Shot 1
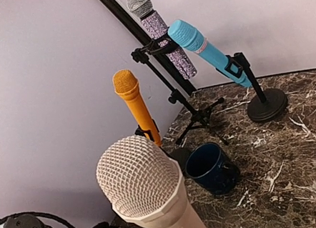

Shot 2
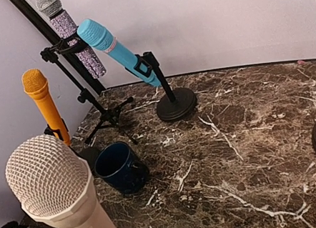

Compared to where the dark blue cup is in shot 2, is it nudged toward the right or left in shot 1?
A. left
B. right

B

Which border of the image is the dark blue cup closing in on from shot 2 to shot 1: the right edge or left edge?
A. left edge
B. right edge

B

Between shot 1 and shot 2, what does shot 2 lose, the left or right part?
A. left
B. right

A

